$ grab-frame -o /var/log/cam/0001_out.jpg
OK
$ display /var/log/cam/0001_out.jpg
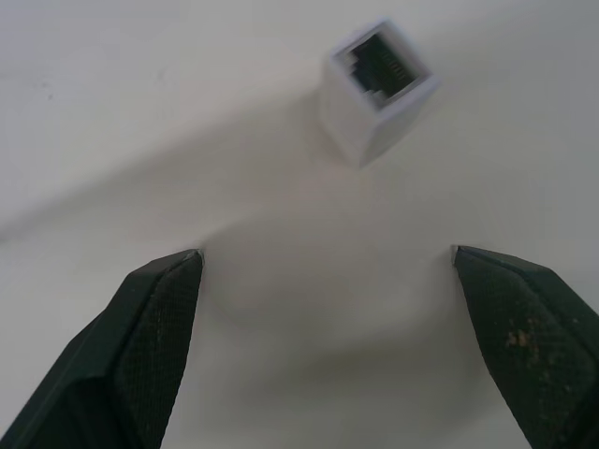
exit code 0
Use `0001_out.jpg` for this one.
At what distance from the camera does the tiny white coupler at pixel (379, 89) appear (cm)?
8.7cm.
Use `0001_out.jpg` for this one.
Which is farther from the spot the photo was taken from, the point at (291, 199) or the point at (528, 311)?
The point at (291, 199).
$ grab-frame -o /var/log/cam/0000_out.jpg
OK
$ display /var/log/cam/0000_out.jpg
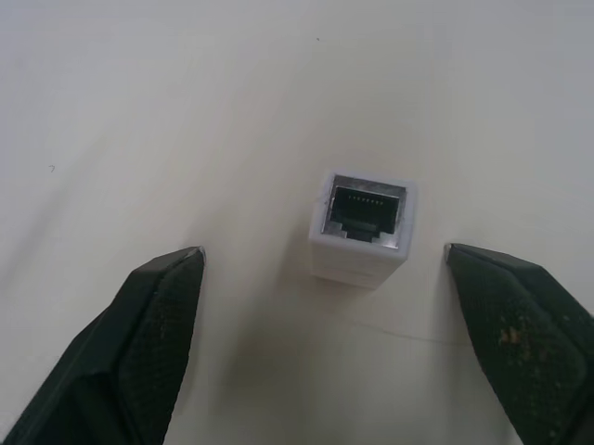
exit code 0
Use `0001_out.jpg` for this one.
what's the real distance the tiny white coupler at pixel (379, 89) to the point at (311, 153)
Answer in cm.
3.1cm.
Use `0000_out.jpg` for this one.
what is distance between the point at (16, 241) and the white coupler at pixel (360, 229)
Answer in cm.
10.7cm.
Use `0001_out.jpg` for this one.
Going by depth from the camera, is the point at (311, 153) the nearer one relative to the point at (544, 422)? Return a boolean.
False
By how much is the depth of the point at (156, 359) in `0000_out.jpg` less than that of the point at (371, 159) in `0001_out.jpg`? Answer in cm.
4.0cm.
